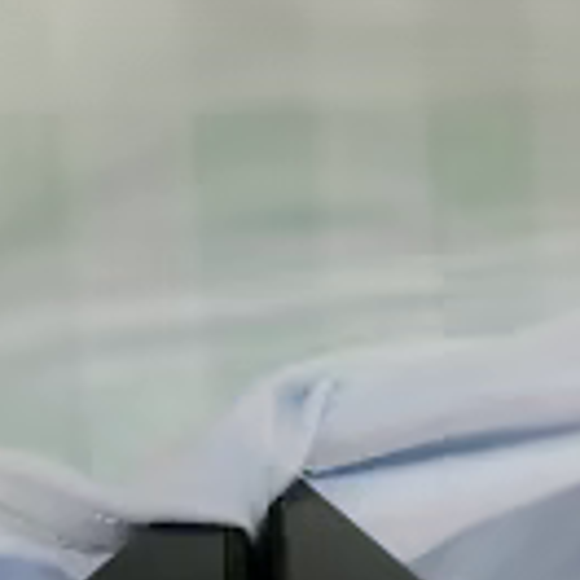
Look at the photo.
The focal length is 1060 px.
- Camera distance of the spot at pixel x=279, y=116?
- The camera is 0.328 metres from the spot at pixel x=279, y=116.
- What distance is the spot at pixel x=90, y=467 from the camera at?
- Somewhere near 0.308 metres.
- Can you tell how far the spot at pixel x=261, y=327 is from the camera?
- 0.326 metres or so.
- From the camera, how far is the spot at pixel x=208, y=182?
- 0.320 metres, roughly.
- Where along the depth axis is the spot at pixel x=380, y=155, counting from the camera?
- The camera is 0.339 metres from the spot at pixel x=380, y=155.
